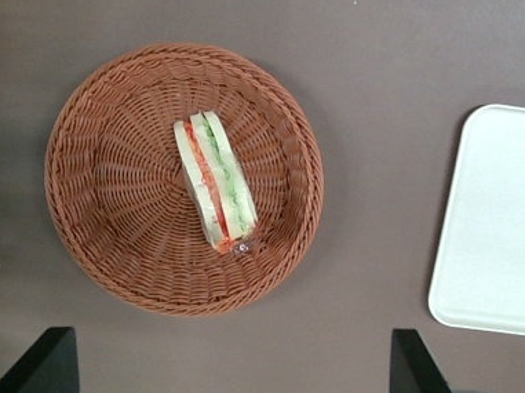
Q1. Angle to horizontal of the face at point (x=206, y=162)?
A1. ~40°

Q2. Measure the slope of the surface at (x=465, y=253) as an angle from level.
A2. ~1°

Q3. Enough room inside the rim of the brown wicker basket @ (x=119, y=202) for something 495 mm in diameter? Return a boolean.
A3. False

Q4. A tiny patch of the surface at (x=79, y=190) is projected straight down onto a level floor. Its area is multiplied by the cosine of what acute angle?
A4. ~52°

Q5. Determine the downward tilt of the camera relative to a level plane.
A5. ~75°

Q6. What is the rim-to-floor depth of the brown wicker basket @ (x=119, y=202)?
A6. ~42 mm

